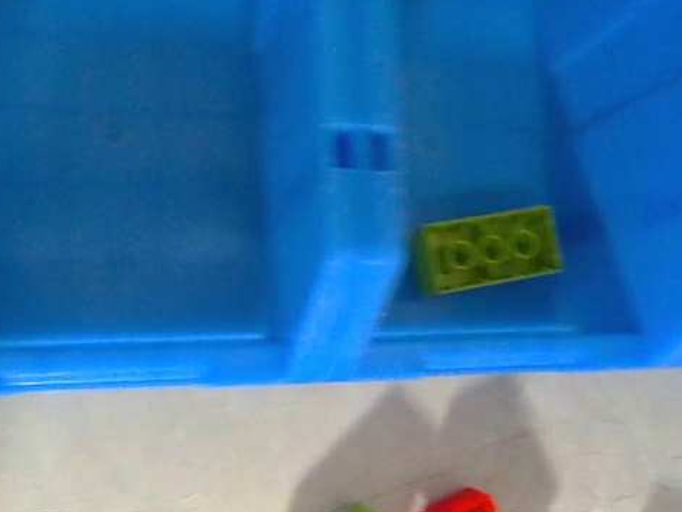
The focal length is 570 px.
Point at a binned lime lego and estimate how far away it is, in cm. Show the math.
Position in the image: (488, 250)
Edge pixels: (416, 262), (556, 238)
Apparent size = √((556 − 416)² + (262 − 238)²) = 142 px
Real size ≈ 6.7 cm
Depth = focal length × real size ÷ apparent size = 570 × 6.7 ÷ 142 = 26.9 cm
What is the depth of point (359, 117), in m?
0.157
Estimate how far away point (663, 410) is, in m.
0.300
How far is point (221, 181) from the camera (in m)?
0.260
